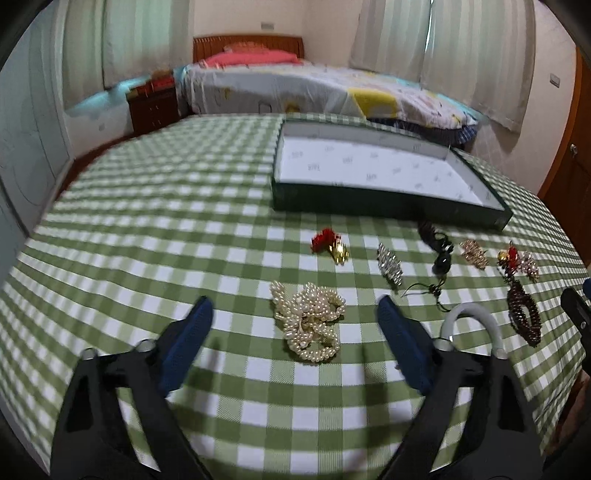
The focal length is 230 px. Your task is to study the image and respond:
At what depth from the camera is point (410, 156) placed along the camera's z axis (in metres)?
0.354

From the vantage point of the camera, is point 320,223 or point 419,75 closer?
point 320,223

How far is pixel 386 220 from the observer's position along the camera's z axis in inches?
8.72

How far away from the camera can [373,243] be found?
0.197 metres

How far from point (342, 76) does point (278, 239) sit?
3.394 feet

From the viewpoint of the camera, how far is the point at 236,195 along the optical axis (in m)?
0.234

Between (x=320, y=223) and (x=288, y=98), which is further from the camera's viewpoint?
(x=288, y=98)

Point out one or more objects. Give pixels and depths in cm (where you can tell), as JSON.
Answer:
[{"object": "dark cord", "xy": [441, 259]}, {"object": "rose-gold brooch", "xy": [475, 253], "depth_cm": 19.2}, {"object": "green-checked table", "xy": [147, 206], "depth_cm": 21.6}, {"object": "pale bangle", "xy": [472, 311]}, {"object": "silver rhinestone clip", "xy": [389, 263], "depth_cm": 17.3}]

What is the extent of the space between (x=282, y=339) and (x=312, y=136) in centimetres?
32.7

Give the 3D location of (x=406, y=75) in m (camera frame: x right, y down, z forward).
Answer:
(0.909, -1.340, 1.343)

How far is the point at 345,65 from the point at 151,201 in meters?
2.486

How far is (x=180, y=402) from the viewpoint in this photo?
0.095 m

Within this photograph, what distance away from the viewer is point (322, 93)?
56.1 centimetres

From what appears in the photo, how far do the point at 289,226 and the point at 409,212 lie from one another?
125 millimetres

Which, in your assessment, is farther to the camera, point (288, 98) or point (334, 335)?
point (288, 98)

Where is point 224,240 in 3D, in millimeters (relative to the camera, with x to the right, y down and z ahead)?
(-61, 2, 188)

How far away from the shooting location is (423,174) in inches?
12.12

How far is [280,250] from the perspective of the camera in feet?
0.607
